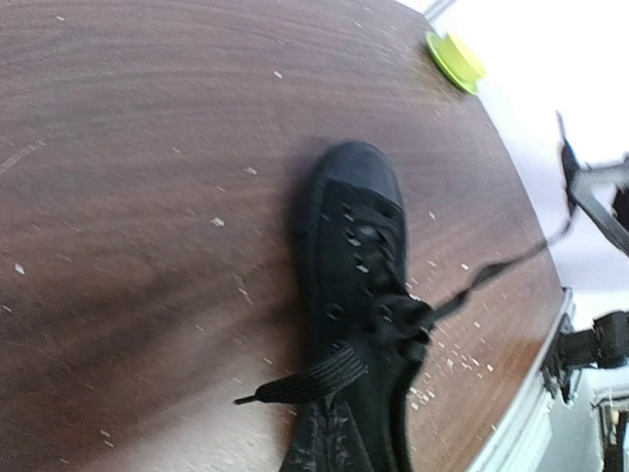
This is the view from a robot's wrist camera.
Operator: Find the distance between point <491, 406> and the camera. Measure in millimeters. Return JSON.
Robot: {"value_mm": 299}
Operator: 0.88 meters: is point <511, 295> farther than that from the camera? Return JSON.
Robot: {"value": false}
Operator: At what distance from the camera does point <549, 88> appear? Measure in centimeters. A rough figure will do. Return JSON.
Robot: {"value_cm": 51}
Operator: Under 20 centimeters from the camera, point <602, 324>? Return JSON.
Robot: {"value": false}
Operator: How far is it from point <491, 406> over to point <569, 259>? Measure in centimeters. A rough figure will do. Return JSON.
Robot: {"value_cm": 47}
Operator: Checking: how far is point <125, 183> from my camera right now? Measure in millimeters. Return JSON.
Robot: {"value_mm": 168}
